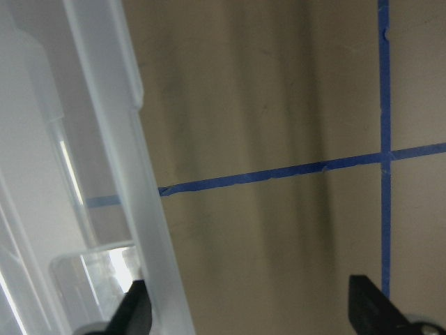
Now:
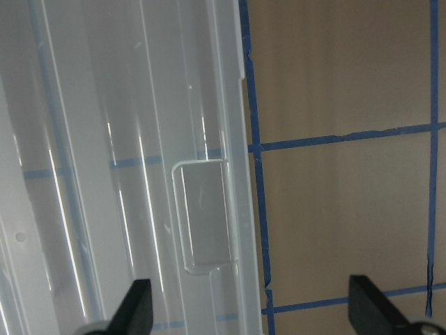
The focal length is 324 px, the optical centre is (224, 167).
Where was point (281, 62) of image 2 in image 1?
[427, 42]
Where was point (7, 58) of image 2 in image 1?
[63, 51]
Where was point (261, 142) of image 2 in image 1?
[392, 148]
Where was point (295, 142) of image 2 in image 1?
[436, 147]
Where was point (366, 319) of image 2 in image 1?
on the gripper
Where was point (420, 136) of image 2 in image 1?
out of view
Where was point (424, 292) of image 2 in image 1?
out of view
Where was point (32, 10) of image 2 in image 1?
out of view
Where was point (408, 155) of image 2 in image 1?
out of view
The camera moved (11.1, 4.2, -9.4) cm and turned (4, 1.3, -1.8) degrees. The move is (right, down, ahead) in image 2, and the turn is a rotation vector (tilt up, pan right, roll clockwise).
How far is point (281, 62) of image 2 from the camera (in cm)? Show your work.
In image 1: (427, 42)
Lens distortion: small
With the camera's turn undone = (427, 42) rotated by (-4, -1.3, 1.8) degrees = (416, 75)
Disparity in x = 416 - 281 = 135 px
Pixels from centre = 416 - 224 = 192 px
Depth = (focal length × move right - pixels from centre × move ahead) / disparity = (324 × 11.1 - 192 × (-9.4)) / 135 = (3596.4 - (-1804.8)) / 135 = 5401.2 / 135 = 40.0 cm
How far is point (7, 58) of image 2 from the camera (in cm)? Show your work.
In image 1: (63, 51)
Lens distortion: small
With the camera's turn undone = (63, 51) rotated by (-4, -1.3, 1.8) degrees = (61, 70)
Disparity in x = 61 - 7 = 54 px
Pixels from centre = 61 - 224 = -163 px
Depth = (focal length × move right - pixels from centre × move ahead) / disparity = (324 × 11.1 - (-163) × (-9.4)) / 54 = (3596.4 - 1532.2) / 54 = 2064.2 / 54 = 38.2 cm
